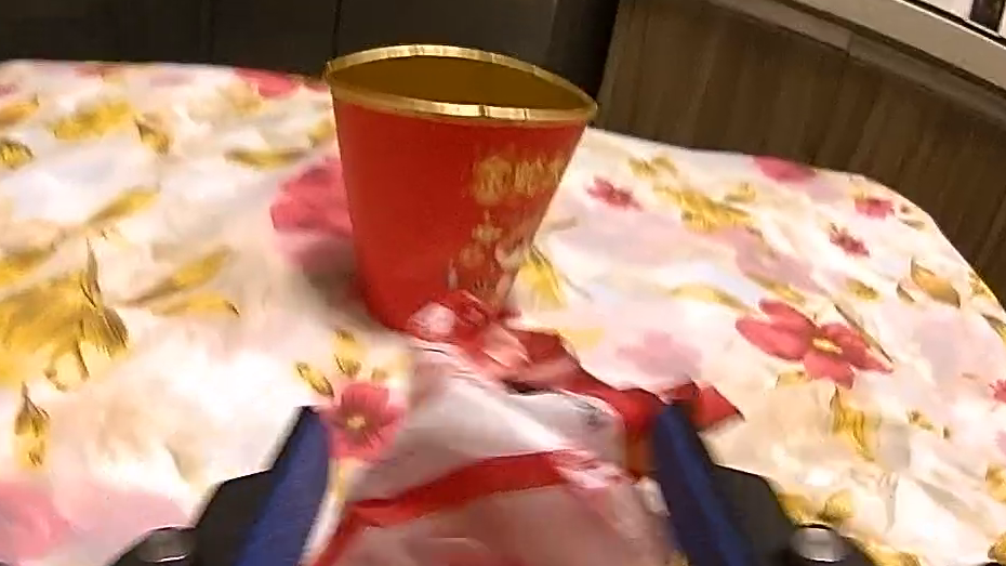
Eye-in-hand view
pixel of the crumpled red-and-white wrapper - 501,540
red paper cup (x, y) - 458,182
